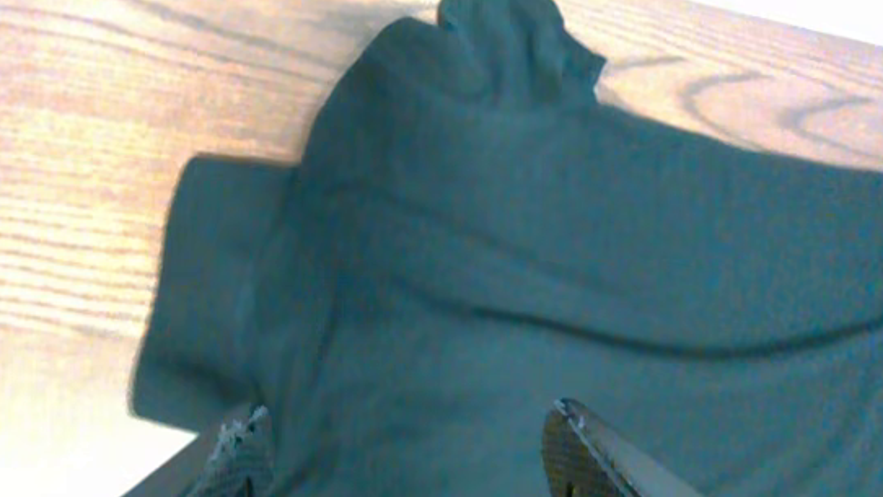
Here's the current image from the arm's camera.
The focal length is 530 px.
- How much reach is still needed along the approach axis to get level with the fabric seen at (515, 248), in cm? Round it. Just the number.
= 27
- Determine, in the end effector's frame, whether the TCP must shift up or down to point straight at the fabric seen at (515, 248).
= down
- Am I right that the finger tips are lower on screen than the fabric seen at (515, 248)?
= yes
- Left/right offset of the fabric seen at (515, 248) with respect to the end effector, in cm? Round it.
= right: 8
